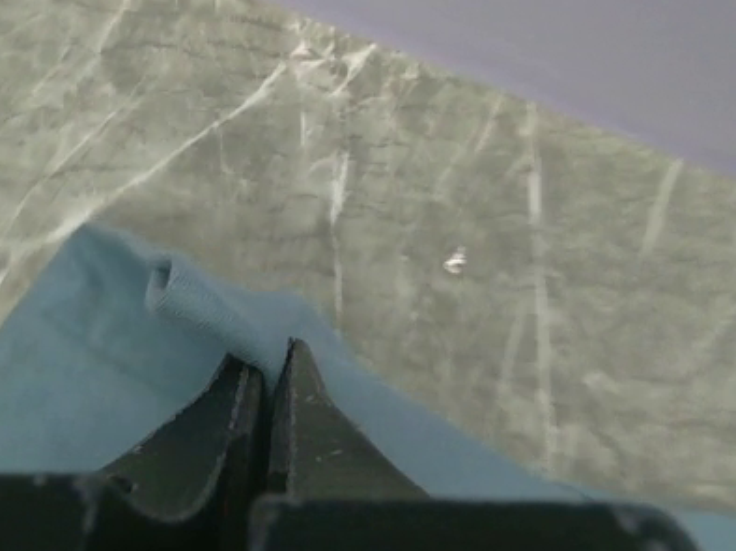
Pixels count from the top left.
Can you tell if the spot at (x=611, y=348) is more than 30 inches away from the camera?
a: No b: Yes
a
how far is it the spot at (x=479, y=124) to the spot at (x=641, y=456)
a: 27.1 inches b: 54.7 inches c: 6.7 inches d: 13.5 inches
c
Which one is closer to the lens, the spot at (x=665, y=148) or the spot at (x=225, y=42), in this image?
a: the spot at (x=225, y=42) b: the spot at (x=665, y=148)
a
